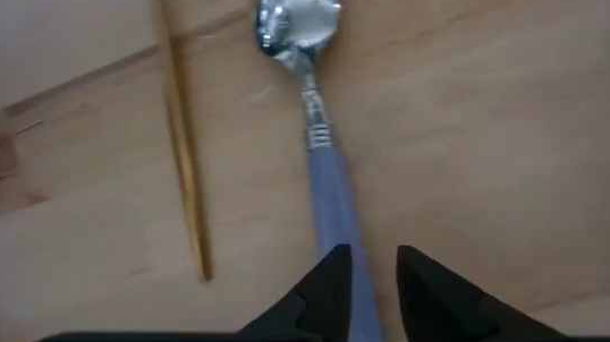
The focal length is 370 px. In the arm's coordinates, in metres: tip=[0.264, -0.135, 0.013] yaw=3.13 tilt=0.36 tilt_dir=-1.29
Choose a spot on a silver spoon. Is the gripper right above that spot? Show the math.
Silver spoon: pixel (298, 16)
Spot straight below the gripper: (380, 251)
Gap right in the image ≈ -0.029 m
Gap up in the image ≈ 0.087 m
Image right, in the arm's axes = (cos(yaw), sin(yaw)) = (cos(3.13), sin(3.13)) = (-1.000, 0.012)
Image up, in the arm's axes = (-sin(yaw), cos(yaw)) = (-0.012, -1.000)
Move = gap right × image right + gap up × image up = -0.029 × (-1.000, 0.012) + 0.087 × (-0.012, -1.000) = (0.028, -0.087) m
New position = tip + move = (0.264, -0.135) + (0.028, -0.087) = (0.292, -0.222) m
Distance to move = √(0.028² + (-0.087)²) = 0.091 m
Lined up (within 0.02 m)? 0.091 ≥ 0.02, so no
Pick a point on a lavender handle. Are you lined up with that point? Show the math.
Lavender handle: pixel (336, 219)
Spot straight below the gripper: (380, 251)
Gap right in the image ≈ -0.015 m
Gap up in the image ≈ 0.013 m
Image right, in the arm's axes = (cos(yaw), sin(yaw)) = (cos(3.13), sin(3.13)) = (-1.000, 0.012)
Image up, in the arm's axes = (-sin(yaw), cos(yaw)) = (-0.012, -1.000)
Move = gap right × image right + gap up × image up = -0.015 × (-1.000, 0.012) + 0.013 × (-0.012, -1.000) = (0.015, -0.013) m
New position = tip + move = (0.264, -0.135) + (0.015, -0.013) = (0.279, -0.148) m
Distance to move = √(0.015² + (-0.013)²) = 0.01985 m
Lined up (within 0.02 m)? 0.01985 < 0.02, so yes
